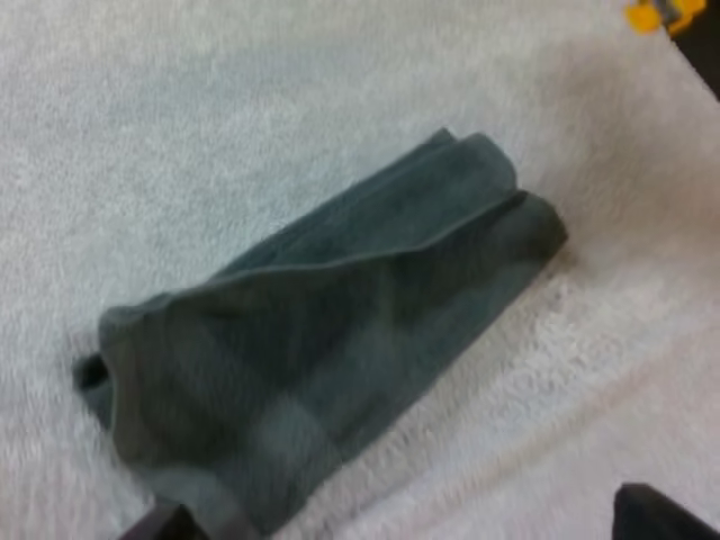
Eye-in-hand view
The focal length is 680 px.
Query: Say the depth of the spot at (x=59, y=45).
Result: Around 34.7 centimetres.
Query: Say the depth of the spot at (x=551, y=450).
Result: Around 38.2 centimetres.
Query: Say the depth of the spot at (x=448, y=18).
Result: Around 46.3 centimetres.
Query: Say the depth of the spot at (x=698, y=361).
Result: Around 44.3 centimetres.
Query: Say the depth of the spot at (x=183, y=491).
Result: Around 29.7 centimetres.
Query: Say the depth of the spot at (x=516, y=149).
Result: Around 44.7 centimetres.
